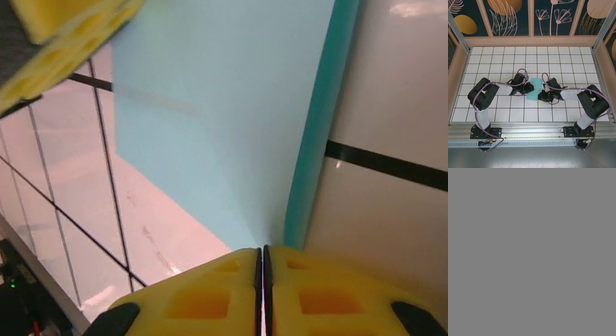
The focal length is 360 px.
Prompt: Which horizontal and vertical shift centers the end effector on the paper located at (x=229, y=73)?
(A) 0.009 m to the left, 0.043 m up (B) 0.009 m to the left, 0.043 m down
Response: A

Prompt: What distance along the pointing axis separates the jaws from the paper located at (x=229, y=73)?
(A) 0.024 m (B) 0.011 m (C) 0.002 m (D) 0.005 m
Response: A

